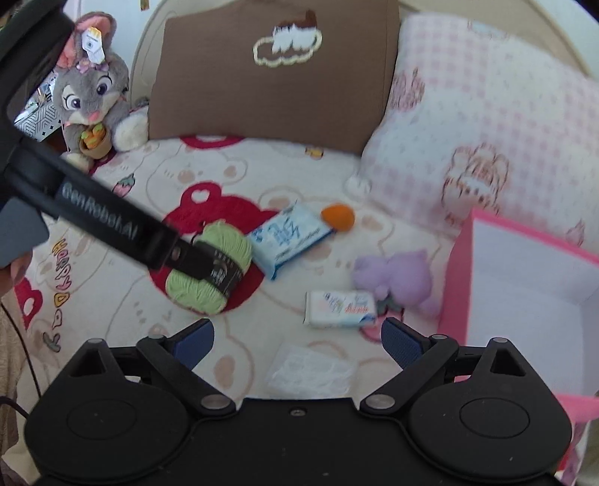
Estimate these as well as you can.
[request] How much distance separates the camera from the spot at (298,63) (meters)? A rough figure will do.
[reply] 0.41 meters from the camera.
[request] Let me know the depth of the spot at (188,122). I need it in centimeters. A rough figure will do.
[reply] Roughly 58 centimeters.
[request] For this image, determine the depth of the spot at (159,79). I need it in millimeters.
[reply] That's 558 millimeters.
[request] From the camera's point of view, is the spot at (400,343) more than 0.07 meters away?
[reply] yes
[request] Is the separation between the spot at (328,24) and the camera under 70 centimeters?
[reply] yes
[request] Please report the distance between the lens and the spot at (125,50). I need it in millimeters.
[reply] It's roughly 737 millimeters from the lens.
